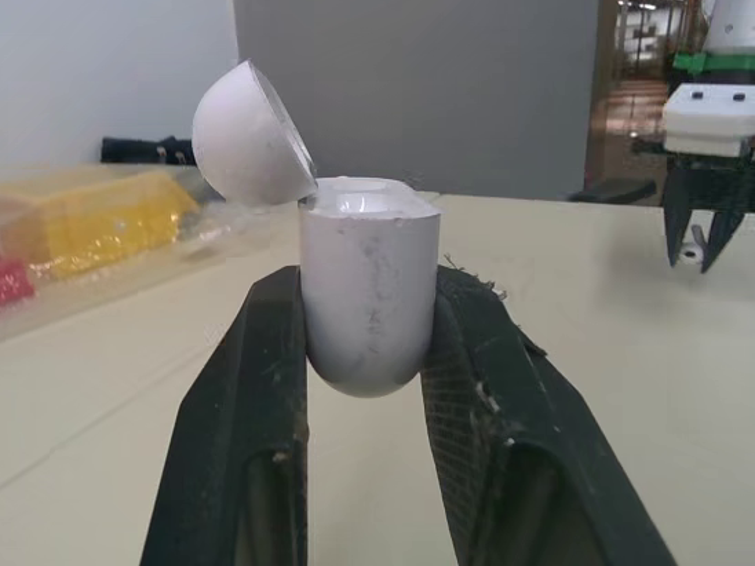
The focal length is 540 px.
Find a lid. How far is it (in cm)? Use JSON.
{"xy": [251, 153], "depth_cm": 7.8}
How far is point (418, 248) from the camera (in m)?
0.075
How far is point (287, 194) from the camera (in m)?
0.081
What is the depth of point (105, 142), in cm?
74.6
